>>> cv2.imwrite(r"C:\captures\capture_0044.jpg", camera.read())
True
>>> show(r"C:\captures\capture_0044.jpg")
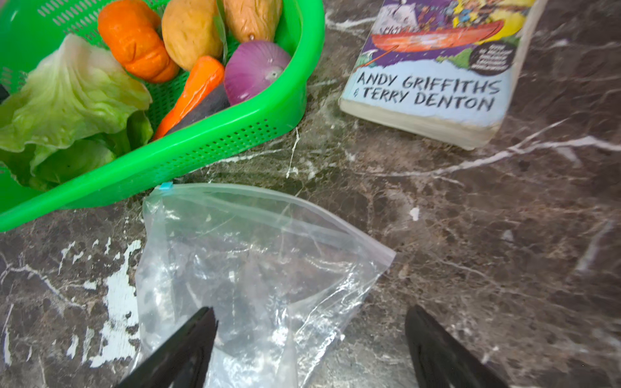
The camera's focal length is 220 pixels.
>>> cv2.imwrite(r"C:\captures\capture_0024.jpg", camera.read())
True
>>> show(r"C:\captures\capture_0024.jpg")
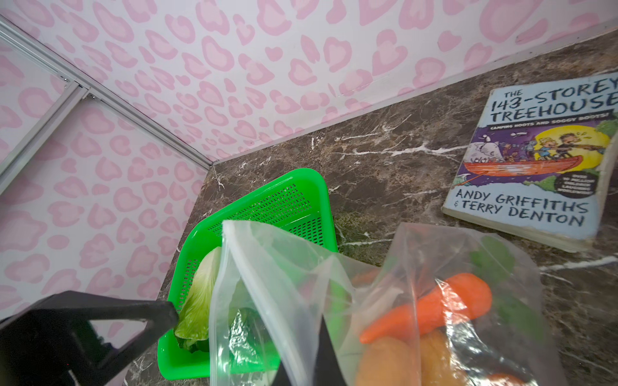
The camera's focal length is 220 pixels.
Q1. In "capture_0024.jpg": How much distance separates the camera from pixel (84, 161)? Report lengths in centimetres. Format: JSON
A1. {"answer_cm": 60.2}

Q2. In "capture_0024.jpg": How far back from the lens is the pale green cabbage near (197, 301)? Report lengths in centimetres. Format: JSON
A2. {"answer_cm": 37.8}

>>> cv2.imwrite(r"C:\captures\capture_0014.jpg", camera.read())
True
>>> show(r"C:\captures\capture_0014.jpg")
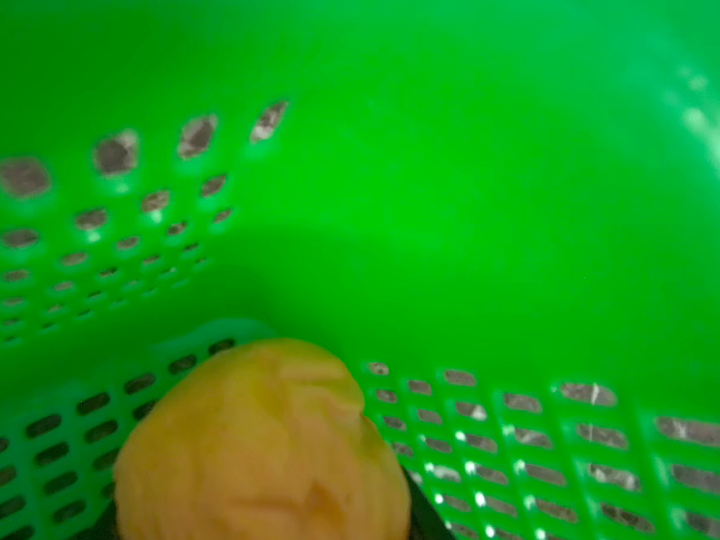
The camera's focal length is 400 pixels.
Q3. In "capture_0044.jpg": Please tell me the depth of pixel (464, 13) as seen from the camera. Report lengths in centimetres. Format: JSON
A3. {"answer_cm": 18.8}

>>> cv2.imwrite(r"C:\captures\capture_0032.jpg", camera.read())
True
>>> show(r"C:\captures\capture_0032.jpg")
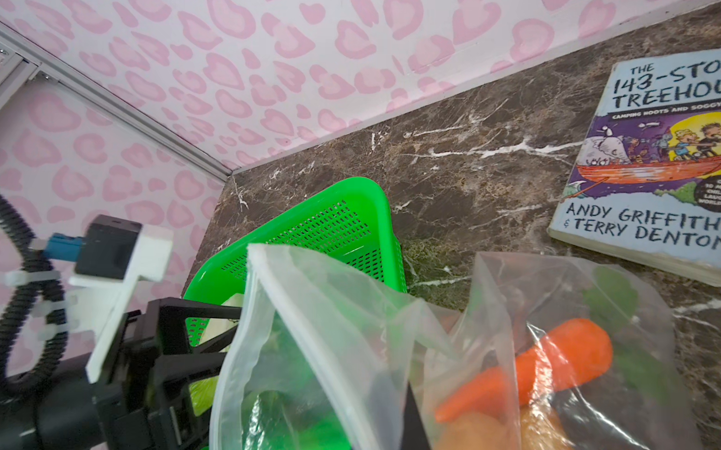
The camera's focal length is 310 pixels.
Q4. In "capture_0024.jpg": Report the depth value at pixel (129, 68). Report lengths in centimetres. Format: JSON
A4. {"answer_cm": 55.8}

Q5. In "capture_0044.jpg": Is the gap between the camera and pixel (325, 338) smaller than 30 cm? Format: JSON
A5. {"answer": true}

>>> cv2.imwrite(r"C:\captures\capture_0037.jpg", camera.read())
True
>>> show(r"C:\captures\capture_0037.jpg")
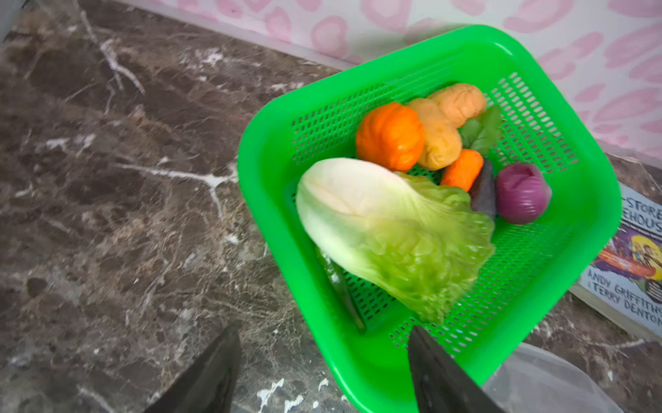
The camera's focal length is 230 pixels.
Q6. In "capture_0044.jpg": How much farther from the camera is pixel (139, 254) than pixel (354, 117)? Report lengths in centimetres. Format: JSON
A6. {"answer_cm": 4.1}

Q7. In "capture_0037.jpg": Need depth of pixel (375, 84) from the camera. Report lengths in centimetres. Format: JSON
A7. {"answer_cm": 23.8}

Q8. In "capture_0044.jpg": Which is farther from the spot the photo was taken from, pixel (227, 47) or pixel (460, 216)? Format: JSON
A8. {"answer": "pixel (227, 47)"}

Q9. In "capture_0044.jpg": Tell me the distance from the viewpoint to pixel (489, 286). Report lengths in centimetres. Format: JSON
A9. {"answer_cm": 16.8}

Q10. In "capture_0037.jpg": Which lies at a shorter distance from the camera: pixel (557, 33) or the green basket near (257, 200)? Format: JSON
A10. {"answer": "green basket near (257, 200)"}

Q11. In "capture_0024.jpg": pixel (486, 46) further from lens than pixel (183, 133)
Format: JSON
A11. {"answer": false}

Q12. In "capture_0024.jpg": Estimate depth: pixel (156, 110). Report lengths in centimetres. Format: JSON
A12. {"answer_cm": 67.6}

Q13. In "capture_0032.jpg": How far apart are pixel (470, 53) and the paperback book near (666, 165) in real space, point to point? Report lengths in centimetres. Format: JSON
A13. {"answer_cm": 29.7}

